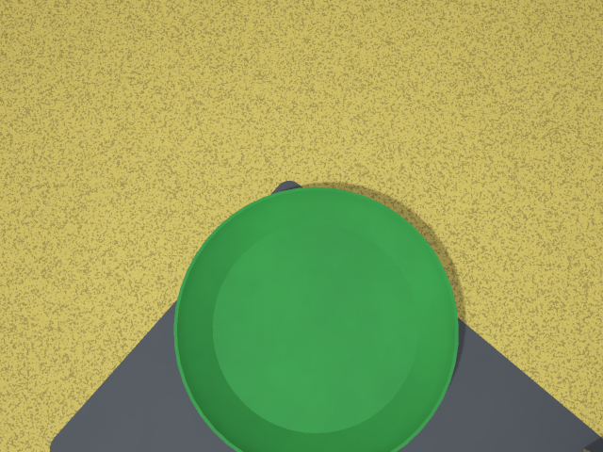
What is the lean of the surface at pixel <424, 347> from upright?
around 58 deg
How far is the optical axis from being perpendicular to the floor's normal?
around 80 deg
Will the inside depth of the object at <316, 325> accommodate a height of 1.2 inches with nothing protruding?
no
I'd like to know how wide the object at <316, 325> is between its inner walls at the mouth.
around 7.4 inches
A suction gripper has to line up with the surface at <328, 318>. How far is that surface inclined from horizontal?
around 0 deg
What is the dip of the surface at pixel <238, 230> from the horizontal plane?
around 35 deg
